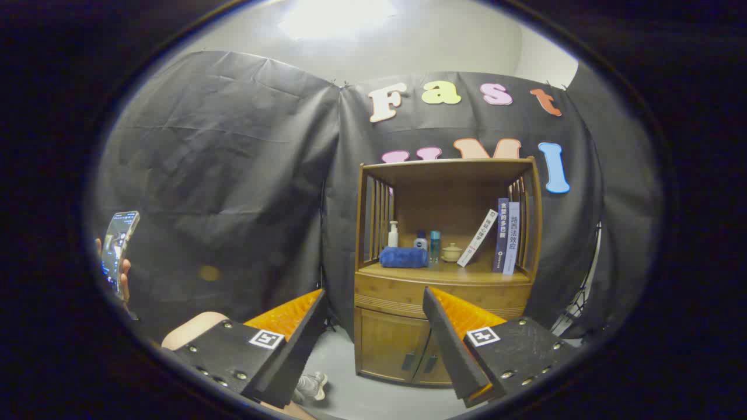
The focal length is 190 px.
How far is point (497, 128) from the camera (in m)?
0.79
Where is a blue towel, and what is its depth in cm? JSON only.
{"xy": [398, 257], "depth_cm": 63.8}
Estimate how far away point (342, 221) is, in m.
0.98
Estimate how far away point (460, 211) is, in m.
0.80
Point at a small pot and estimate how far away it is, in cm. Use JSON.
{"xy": [452, 251], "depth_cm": 71.1}
